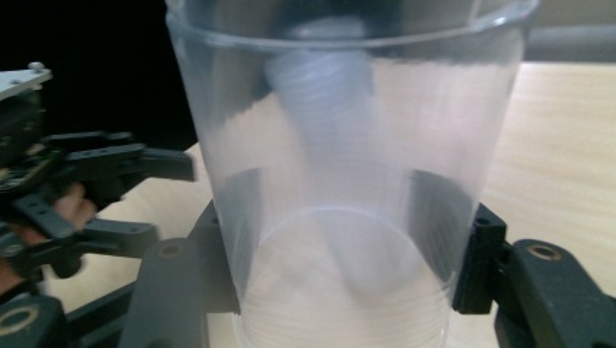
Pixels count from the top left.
What's nearer the camera in this picture, pixel <106, 257> or pixel <93, 139>? -> pixel <93, 139>
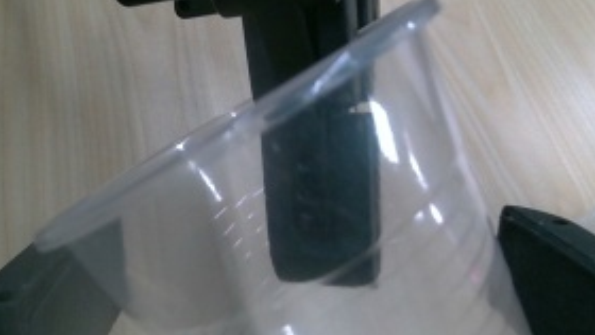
What's nearer the camera in this picture, pixel <566, 181> or pixel <515, 240>? -> pixel <515, 240>
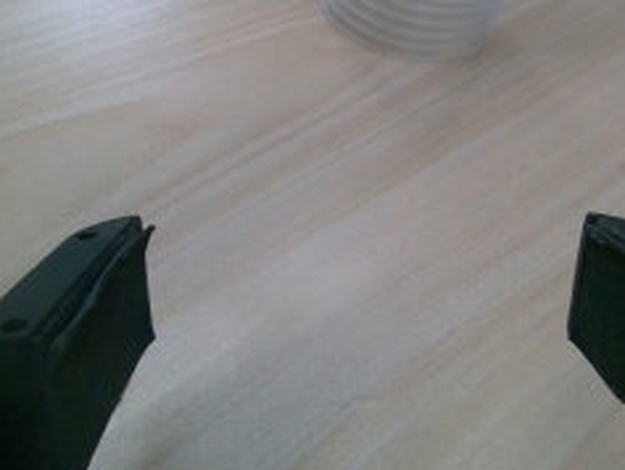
What's nearer the camera in this picture, pixel <536, 355> or pixel <172, 442>? -> pixel <172, 442>
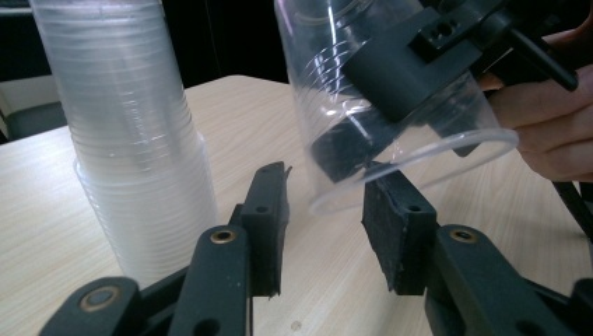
What's nearer the camera in this picture, pixel <59, 44> or pixel <452, 130>? -> pixel <452, 130>
